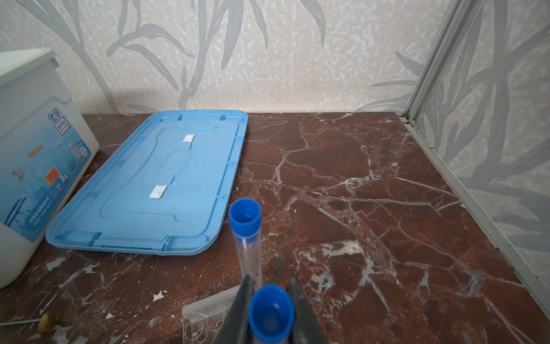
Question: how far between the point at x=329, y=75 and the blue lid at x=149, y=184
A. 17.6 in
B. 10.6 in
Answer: A

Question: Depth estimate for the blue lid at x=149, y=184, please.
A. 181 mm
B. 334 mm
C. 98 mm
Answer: B

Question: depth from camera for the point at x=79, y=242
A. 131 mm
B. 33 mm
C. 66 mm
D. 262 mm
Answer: D

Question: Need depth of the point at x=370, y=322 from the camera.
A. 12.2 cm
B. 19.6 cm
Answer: B

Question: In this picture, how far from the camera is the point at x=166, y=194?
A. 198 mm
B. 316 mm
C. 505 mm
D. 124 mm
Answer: B

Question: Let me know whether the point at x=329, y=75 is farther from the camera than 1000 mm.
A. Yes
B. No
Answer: B

